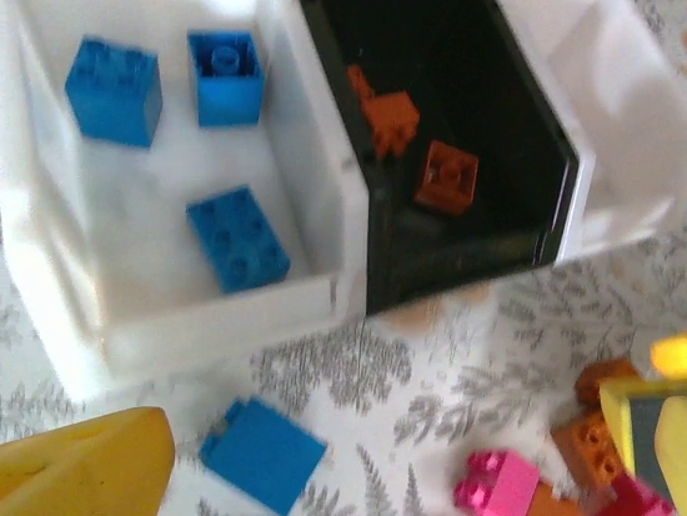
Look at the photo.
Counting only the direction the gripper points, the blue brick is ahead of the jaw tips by 0.068 m.
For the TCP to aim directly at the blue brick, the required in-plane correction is 0.058 m left and 0.085 m down.
